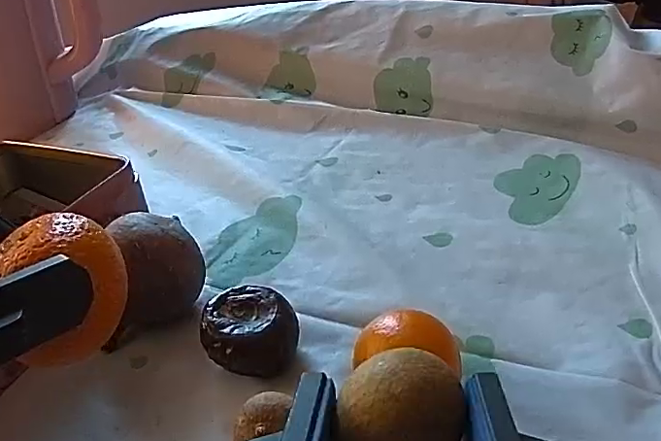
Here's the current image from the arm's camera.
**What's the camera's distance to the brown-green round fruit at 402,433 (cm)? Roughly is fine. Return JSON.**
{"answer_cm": 10}

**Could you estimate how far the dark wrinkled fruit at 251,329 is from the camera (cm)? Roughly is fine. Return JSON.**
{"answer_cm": 21}

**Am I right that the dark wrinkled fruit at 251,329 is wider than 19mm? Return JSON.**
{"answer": true}

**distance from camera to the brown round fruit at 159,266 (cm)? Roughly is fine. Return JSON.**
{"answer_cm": 22}

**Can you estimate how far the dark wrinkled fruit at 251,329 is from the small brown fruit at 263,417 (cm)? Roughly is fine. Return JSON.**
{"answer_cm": 4}

